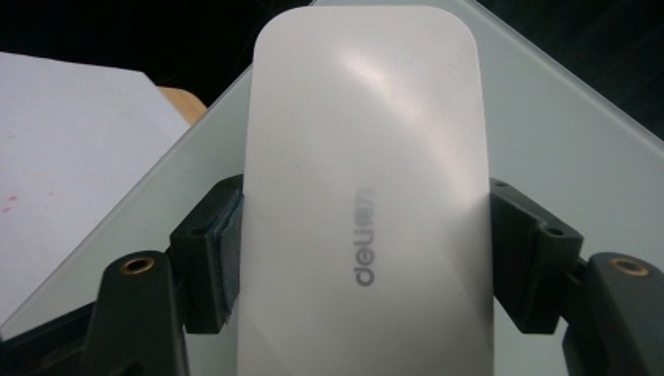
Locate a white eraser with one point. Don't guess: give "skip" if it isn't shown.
column 364, row 195
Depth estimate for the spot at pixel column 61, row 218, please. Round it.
10 inches from the camera.
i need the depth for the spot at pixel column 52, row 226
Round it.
I'd say 10 inches.
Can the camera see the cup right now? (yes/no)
No.
